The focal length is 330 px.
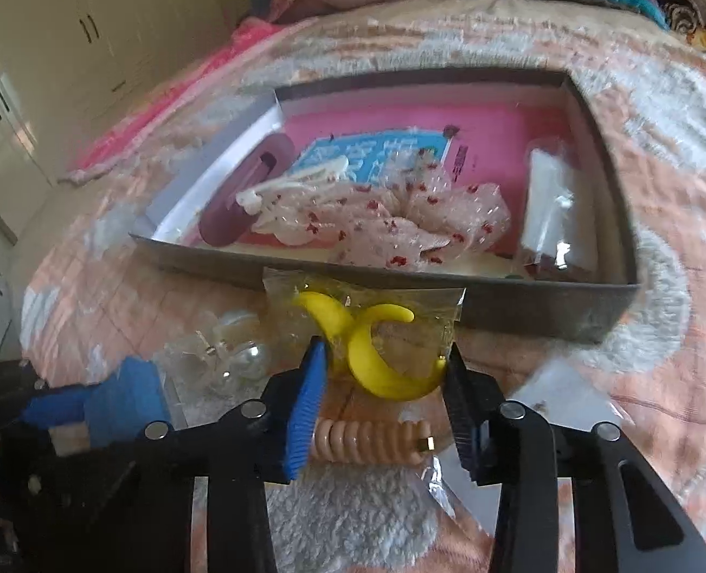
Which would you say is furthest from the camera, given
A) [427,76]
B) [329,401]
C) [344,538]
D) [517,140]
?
[427,76]

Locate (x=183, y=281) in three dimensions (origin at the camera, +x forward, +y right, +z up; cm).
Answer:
(21.2, -12.0, 0.2)

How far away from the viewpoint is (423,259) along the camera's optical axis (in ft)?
0.40

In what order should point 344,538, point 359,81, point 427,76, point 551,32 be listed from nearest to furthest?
point 344,538 < point 427,76 < point 359,81 < point 551,32

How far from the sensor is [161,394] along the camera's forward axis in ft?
0.34

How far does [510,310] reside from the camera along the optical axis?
114 millimetres

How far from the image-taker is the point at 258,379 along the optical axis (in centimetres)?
15.5

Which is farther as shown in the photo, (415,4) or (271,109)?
(415,4)

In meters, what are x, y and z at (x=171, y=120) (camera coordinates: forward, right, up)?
(0.547, -0.383, 0.329)

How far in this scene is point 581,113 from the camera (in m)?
0.16

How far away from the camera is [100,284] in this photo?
25.6cm

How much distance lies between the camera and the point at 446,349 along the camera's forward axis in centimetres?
10.7

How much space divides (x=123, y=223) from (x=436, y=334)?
36.3cm

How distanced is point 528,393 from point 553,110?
23.4cm

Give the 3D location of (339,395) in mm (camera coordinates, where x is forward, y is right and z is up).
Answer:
(143, -6, -48)

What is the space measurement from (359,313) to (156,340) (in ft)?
0.50

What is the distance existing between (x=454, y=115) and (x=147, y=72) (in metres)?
2.57

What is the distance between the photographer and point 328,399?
0.470 ft

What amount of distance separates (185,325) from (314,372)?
4.98 inches

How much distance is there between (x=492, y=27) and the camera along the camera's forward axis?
396 mm

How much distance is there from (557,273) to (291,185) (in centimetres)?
14.2

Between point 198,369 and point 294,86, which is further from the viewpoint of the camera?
point 294,86

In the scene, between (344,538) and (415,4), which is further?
(415,4)
